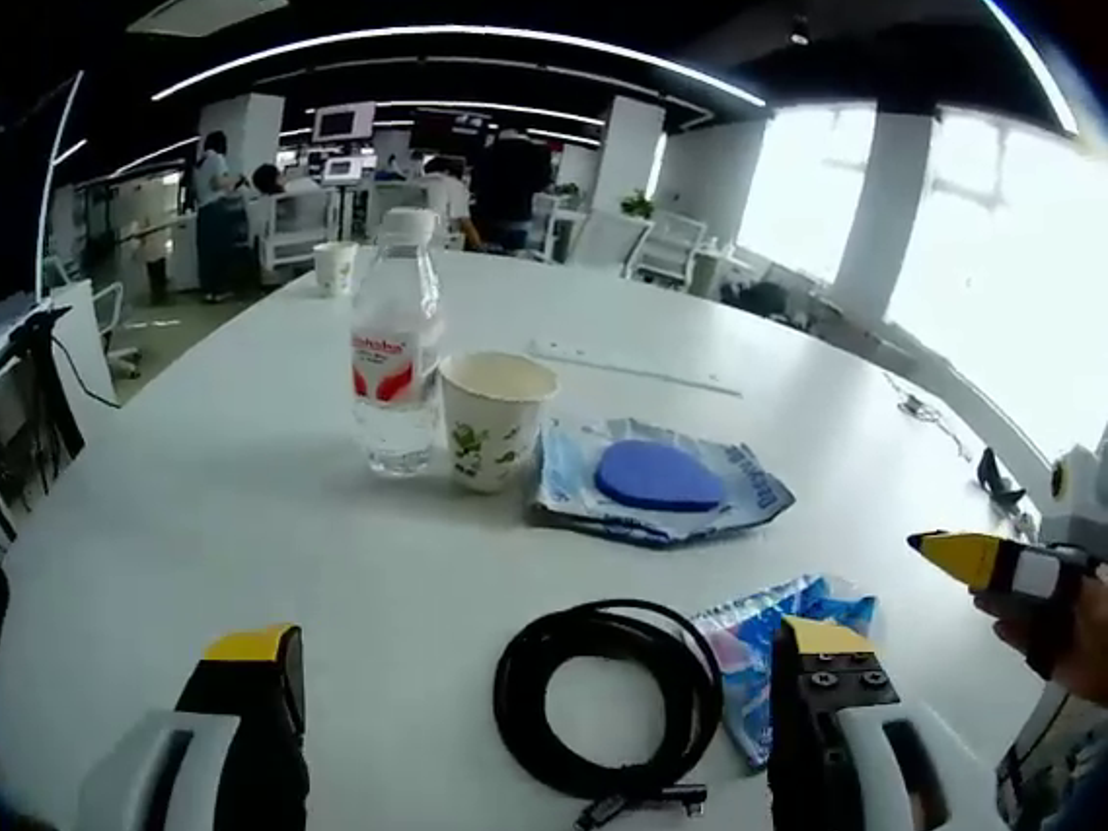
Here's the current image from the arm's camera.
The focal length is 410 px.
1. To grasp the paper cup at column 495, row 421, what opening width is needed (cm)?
Approximately 5.7 cm.
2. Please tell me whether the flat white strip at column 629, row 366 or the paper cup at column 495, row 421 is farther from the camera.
The flat white strip is more distant.
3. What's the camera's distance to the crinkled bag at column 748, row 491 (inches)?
12.2 in.
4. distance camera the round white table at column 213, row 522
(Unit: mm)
Looks like 217 mm.
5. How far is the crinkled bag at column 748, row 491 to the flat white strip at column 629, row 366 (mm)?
Best guess: 247 mm.
